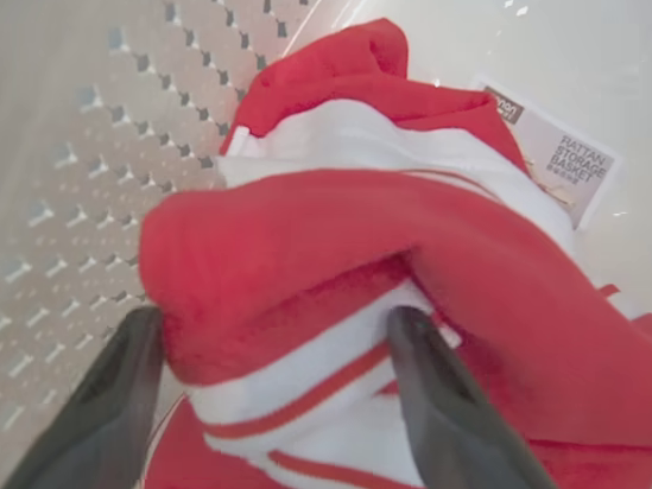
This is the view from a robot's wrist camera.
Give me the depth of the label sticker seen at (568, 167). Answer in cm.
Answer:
21.5
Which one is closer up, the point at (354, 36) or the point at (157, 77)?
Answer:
point at (157, 77)
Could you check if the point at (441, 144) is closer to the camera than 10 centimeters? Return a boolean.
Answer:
false
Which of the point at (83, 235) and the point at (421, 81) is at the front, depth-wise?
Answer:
point at (83, 235)
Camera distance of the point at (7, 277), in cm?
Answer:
12.2
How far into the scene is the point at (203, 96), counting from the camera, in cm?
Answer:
17.7
